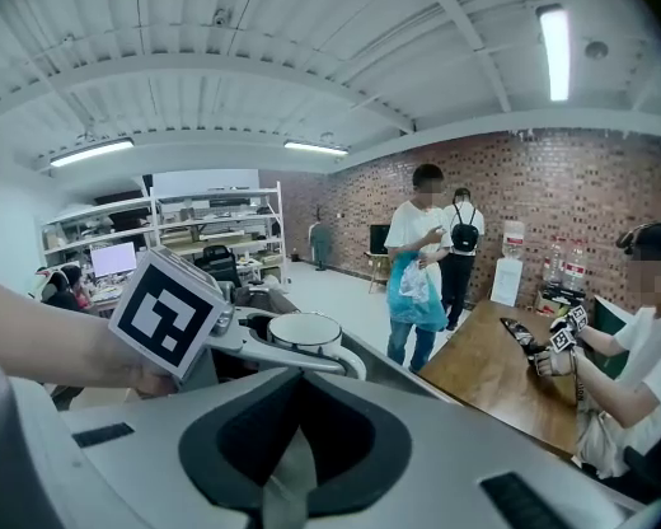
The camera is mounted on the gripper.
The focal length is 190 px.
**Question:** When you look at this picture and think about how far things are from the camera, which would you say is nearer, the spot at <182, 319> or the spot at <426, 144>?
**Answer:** The spot at <182, 319> is nearer.

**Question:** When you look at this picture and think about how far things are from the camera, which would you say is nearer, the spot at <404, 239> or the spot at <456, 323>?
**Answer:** The spot at <404, 239> is nearer.

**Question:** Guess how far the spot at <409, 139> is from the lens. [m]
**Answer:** The depth is 2.80 m.

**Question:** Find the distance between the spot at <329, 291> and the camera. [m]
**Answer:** About 3.55 m from the camera.

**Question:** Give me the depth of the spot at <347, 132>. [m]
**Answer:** It's about 3.10 m away.

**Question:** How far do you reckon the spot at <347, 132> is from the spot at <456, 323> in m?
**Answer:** I get 3.44 m.

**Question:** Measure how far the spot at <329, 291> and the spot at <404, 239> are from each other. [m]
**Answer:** Around 2.53 m, point to point.

